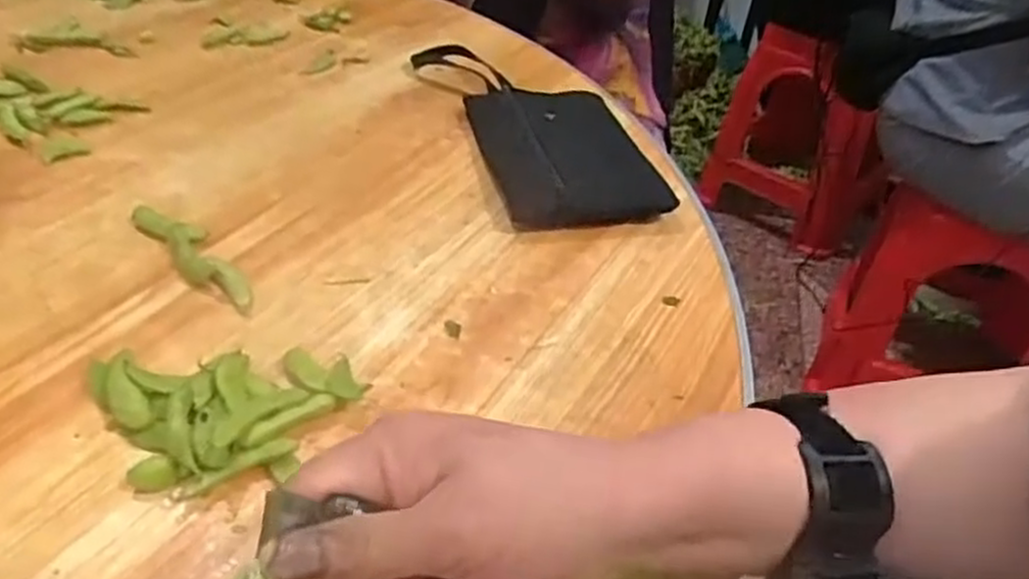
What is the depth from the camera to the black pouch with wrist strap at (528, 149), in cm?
61.8
